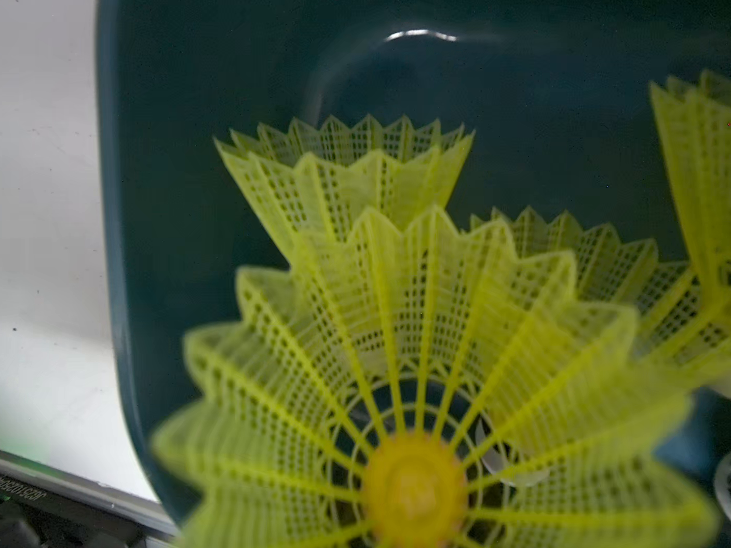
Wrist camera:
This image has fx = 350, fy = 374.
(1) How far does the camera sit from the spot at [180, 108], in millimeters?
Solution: 95 mm
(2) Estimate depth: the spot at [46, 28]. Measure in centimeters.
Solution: 16.5 cm
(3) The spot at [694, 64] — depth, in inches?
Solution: 3.5 in
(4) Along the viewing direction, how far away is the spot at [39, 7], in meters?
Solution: 0.165 m
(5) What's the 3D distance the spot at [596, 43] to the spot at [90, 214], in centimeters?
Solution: 21.3 cm
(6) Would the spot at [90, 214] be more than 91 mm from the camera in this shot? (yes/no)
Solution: yes
